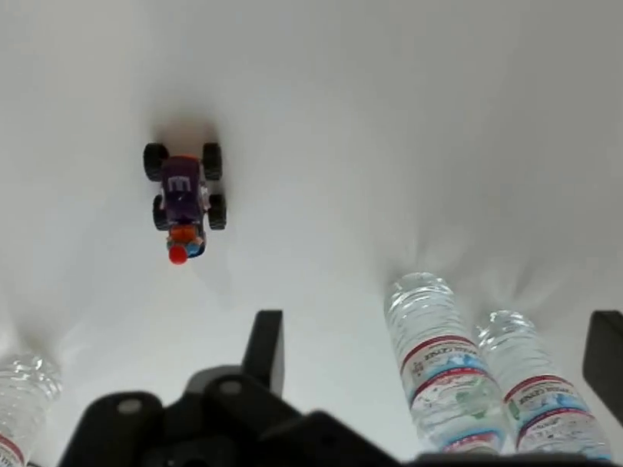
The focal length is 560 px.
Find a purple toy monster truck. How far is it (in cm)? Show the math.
Location: (183, 203)
Edges: (182, 155), (191, 257)
Span in pixels = √((191 - 182)² + (257 - 155)²) = 102 px
Real span ≈ 7.2 cm
Depth = focal length · real span / span in pixels = 560 · 7.2 / 102 = 39.5 cm
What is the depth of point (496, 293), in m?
0.513
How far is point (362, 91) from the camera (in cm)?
41.3
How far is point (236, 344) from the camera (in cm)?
51.9
